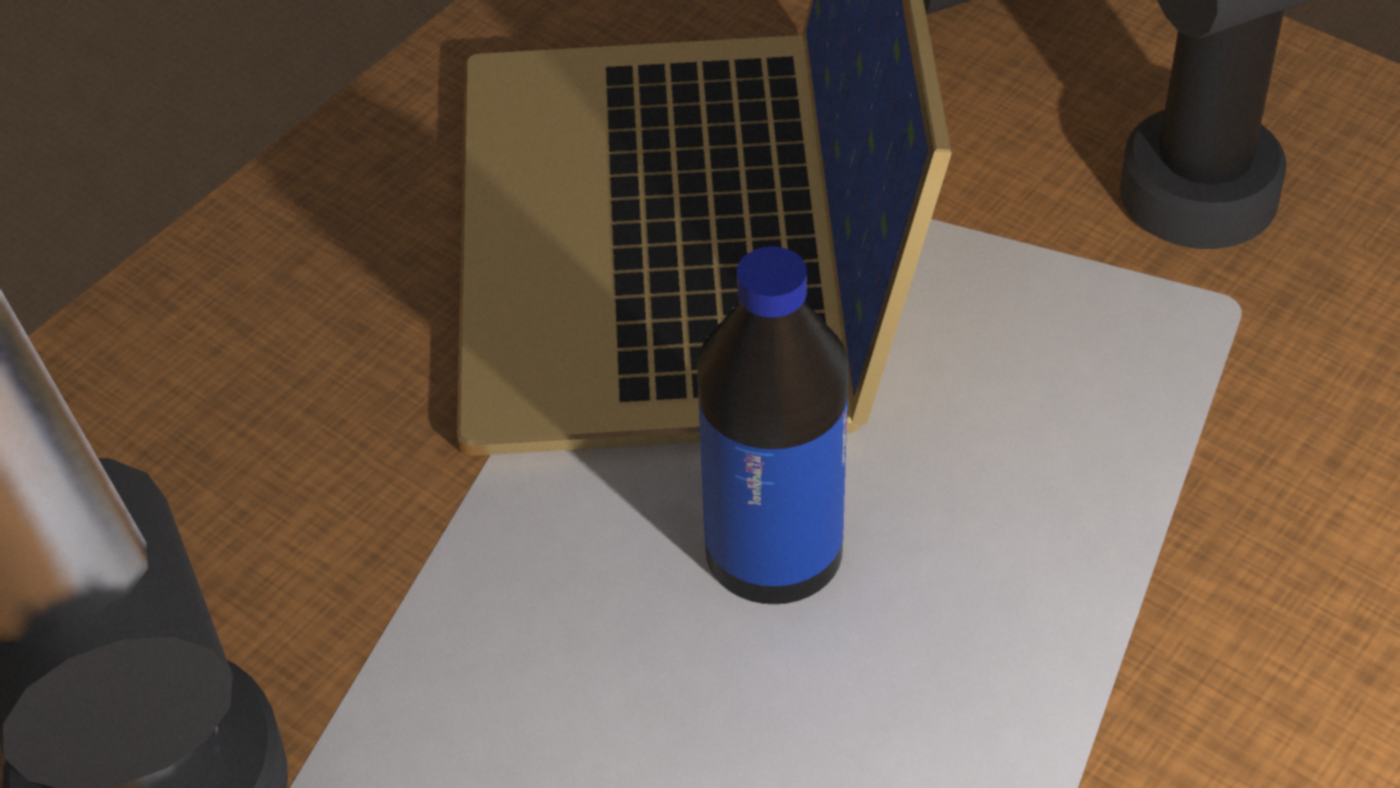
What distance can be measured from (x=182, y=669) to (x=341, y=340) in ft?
1.145

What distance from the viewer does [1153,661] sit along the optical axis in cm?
109.3

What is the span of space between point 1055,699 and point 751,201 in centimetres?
35.2

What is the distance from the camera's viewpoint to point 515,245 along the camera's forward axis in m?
1.272

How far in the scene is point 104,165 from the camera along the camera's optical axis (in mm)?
2485

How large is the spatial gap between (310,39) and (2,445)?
1.846 meters

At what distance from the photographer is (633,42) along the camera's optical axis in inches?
55.19

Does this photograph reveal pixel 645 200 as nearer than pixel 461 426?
No

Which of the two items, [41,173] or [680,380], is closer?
[680,380]

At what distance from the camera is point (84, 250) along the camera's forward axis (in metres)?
2.400

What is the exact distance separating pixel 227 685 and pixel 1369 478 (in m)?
0.576

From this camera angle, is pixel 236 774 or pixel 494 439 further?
pixel 494 439

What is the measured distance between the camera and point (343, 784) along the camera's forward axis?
106.1 centimetres

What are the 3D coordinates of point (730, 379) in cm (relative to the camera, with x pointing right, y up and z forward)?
(1.3, 0.6, 102.0)

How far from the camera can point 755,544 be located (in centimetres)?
108.8

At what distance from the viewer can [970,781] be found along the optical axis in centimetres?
105.2

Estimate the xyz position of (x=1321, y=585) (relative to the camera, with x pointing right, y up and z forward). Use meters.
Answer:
(0.300, -0.092, 1.119)
